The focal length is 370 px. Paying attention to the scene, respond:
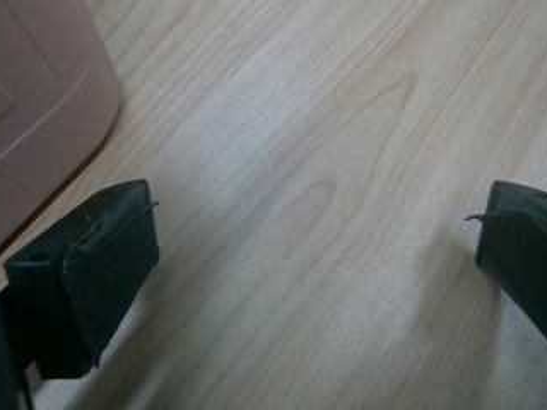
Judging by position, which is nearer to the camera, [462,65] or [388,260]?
[388,260]

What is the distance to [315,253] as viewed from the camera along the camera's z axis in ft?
0.326

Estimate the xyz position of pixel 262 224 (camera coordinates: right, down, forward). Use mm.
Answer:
(-3, 5, 103)

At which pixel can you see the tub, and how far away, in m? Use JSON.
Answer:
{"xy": [2, 111], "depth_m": 0.079}

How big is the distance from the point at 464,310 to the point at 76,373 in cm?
8.7

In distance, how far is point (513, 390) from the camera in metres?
0.085

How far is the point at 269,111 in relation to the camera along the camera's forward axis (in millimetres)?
118

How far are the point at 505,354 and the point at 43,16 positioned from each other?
0.129 metres

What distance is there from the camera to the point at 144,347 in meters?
0.091

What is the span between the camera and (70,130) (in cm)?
9.9

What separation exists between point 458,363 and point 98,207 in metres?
0.089

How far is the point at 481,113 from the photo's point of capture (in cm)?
11.6

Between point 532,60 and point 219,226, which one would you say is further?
point 532,60

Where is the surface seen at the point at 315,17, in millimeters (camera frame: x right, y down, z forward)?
(16, -69, 135)

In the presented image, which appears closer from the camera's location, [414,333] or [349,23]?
[414,333]

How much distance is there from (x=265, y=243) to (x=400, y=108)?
0.204 ft

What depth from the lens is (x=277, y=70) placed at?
12.5cm

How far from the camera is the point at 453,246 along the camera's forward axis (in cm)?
9.9
